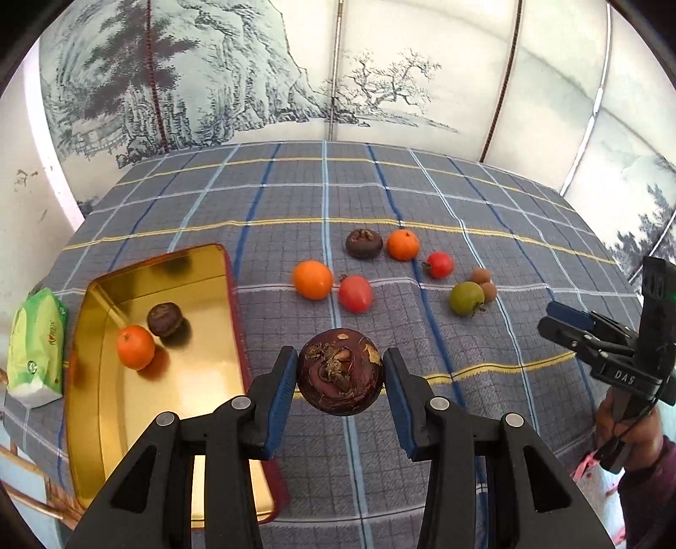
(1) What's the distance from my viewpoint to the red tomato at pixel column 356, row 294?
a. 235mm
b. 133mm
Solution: a.
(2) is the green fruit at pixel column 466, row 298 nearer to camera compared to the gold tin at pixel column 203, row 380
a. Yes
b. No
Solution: b.
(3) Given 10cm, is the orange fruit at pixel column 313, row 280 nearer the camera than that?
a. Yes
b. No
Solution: b.
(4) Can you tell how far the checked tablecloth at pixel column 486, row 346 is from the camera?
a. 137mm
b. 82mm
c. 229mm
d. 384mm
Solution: c.
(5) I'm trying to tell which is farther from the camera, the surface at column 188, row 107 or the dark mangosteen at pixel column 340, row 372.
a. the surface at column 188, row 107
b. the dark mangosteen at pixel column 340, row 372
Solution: a.
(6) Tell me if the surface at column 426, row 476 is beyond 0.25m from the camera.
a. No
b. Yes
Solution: a.
